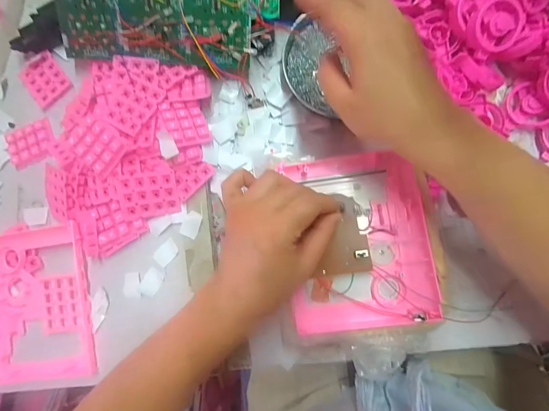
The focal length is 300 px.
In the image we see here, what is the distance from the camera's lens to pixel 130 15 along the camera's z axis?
31.6cm

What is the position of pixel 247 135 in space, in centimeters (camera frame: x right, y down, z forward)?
(-3.2, -8.2, 34.9)

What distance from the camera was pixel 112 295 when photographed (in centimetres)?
34.2

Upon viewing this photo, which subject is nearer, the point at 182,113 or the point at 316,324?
the point at 316,324

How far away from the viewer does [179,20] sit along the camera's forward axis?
12.32 inches

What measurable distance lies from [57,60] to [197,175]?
0.243m

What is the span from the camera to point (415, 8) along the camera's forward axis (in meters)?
0.310

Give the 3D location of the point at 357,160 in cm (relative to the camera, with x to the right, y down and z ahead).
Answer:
(8.2, -4.5, 29.9)

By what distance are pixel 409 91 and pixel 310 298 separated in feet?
0.666

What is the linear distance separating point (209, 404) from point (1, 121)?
28.72 inches

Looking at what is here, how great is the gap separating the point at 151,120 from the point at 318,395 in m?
0.381

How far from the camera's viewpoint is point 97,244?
1.079 feet

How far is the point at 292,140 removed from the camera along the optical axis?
0.347 metres

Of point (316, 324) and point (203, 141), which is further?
point (203, 141)

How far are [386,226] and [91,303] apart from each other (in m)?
0.331

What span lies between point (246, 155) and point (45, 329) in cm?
30.2

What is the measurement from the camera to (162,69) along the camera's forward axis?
1.105 feet

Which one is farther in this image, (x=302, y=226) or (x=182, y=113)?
(x=182, y=113)

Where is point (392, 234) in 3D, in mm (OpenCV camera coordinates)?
(116, 28, 300)

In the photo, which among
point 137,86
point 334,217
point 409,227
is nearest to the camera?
point 334,217

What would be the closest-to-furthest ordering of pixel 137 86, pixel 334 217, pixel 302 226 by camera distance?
pixel 302 226 → pixel 334 217 → pixel 137 86

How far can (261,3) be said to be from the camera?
0.312 meters

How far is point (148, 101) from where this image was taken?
1.060ft
